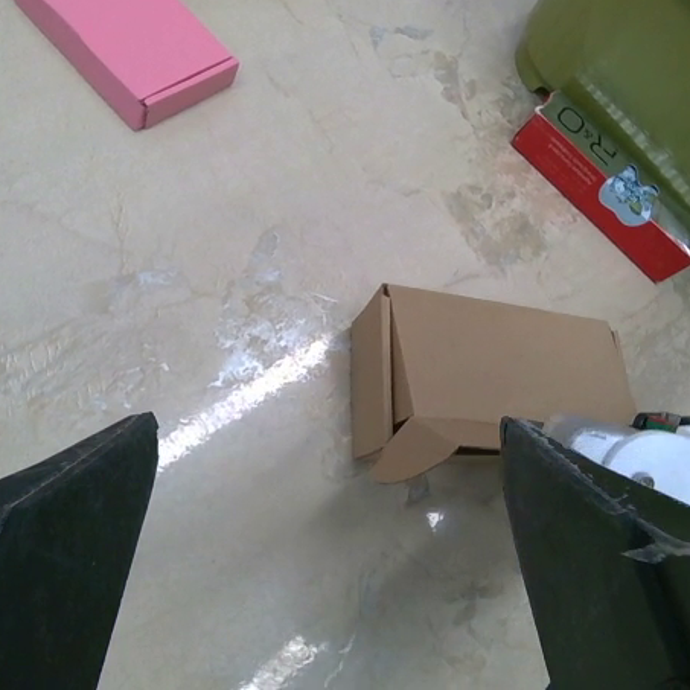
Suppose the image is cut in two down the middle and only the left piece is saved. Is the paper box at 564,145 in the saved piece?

no

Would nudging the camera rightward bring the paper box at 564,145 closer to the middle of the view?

yes

